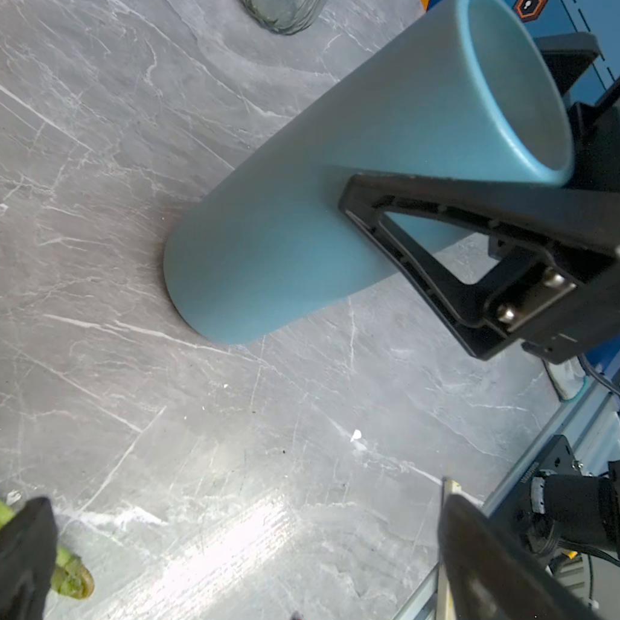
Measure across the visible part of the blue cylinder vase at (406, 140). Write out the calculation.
Physical span ≈ 21.8 cm
Endpoints: (163, 268), (546, 67)
Span in the image = √((546 − 163)² + (268 − 67)²) = 433 px
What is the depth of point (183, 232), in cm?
26.3
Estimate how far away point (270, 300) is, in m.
0.23
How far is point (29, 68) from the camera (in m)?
0.28
